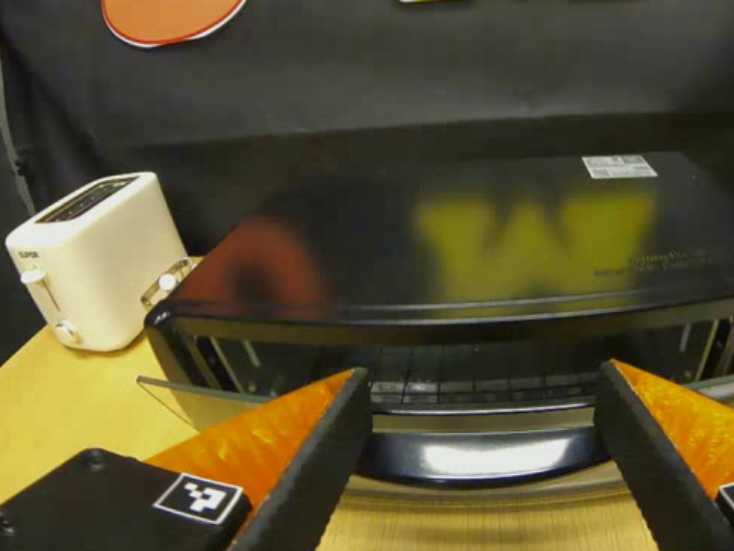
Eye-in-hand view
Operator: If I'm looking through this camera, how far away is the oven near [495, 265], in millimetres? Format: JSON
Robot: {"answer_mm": 201}
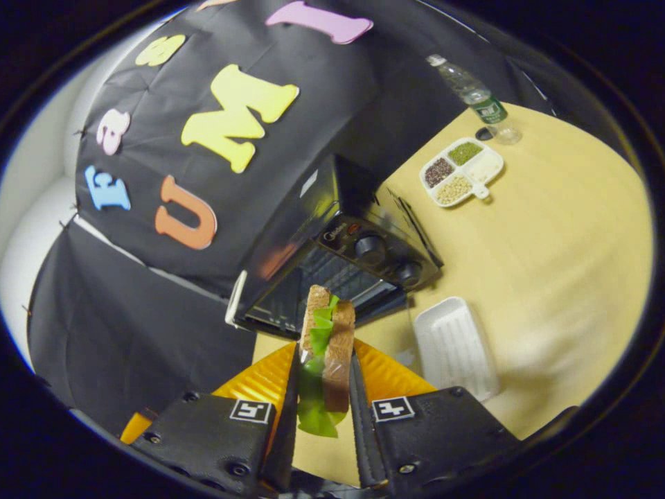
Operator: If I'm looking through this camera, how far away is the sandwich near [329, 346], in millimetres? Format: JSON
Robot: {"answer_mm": 110}
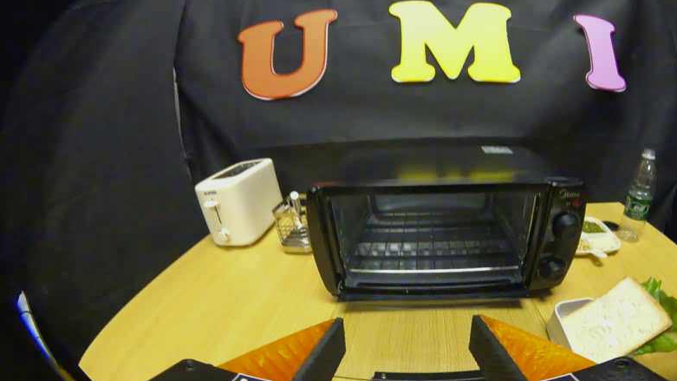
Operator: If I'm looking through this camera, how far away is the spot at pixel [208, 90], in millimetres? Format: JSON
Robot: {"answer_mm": 737}
